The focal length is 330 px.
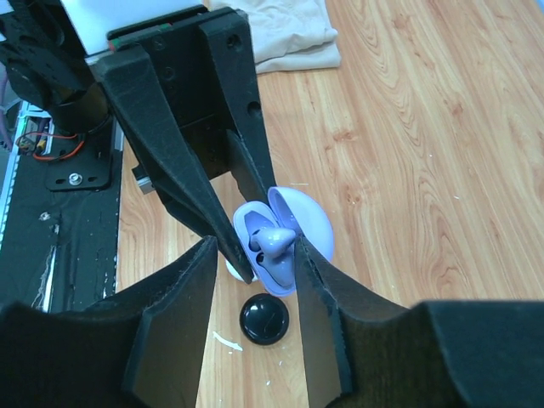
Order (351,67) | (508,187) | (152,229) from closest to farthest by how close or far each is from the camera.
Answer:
1. (152,229)
2. (508,187)
3. (351,67)

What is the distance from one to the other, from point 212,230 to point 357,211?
260 mm

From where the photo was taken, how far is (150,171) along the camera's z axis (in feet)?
0.603

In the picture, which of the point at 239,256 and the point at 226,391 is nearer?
the point at 239,256

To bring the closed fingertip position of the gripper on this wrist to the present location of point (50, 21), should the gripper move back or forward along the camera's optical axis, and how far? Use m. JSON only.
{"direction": "forward", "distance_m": 0.074}

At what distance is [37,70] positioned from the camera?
0.864ft

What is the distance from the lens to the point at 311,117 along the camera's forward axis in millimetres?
449

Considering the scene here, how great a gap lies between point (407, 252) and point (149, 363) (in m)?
0.365

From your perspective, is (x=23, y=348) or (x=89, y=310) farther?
(x=89, y=310)

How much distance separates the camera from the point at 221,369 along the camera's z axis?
31.6 cm

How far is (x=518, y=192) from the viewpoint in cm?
42.6

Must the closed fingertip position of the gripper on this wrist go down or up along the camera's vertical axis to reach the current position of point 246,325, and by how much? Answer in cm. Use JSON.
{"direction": "down", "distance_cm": 9.9}

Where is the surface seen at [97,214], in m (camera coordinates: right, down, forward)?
(-0.193, 0.014, 0.368)

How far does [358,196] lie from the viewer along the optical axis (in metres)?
0.405

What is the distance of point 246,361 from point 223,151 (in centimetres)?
21.8

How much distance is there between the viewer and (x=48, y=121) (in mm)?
415

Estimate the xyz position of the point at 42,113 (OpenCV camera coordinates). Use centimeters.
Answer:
(-29.0, -11.3, 41.9)

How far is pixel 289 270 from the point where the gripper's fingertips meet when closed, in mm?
19

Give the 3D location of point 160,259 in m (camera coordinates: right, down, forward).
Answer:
(-0.118, 0.062, 0.355)

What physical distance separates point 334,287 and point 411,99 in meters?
0.464

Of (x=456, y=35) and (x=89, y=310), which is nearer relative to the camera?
(x=89, y=310)

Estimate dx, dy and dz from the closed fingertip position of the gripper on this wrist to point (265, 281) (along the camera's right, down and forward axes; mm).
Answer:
(5, 18, 4)

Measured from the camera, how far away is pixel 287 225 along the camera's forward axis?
15.7cm

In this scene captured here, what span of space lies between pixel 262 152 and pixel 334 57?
37.5 centimetres

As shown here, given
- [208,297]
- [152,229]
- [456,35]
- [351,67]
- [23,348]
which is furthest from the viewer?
[456,35]

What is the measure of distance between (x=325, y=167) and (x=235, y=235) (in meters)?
0.274

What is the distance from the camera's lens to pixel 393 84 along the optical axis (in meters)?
0.487
